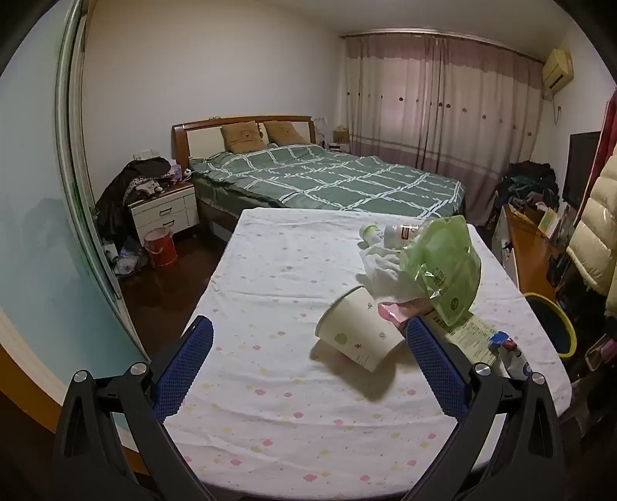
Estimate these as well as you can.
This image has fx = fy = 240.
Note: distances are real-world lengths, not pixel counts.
- Distance (the point at (462,185), the point at (265,145)): 2.0 meters
- the point at (462,185) distance from lens: 1.9 meters
- the point at (265,145) camera depth: 2.3 meters
- Distance (the point at (497,343), the point at (251,212)): 0.6 meters
